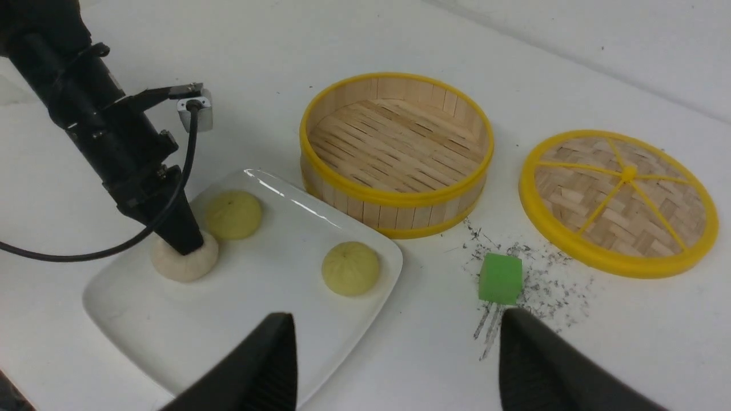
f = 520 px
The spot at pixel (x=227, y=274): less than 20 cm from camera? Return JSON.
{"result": false}

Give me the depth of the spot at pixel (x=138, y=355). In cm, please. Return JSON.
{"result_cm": 45.6}

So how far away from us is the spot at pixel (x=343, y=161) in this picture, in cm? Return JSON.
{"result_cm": 60.1}

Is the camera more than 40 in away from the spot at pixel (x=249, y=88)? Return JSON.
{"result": false}

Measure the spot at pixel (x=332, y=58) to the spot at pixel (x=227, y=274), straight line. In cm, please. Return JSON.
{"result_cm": 41.3}

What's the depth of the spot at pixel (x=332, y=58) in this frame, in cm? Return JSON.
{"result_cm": 79.0}

